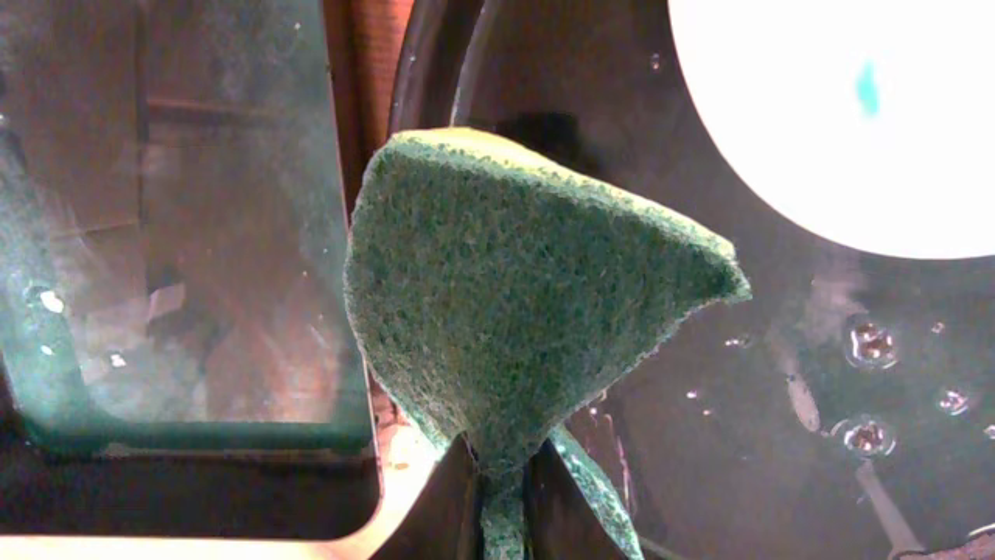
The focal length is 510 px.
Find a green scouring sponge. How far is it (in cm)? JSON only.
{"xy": [526, 274], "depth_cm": 8.1}
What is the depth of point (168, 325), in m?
0.213
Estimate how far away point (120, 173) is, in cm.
19.6
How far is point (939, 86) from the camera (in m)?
0.163
